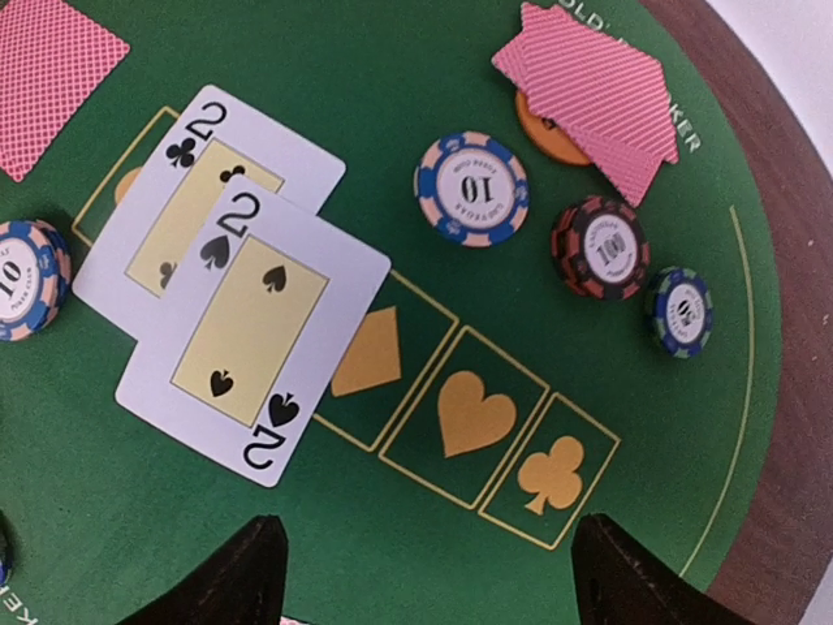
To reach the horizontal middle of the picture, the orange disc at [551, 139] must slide left.
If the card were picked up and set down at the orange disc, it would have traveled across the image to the right.
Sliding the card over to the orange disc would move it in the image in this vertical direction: up.
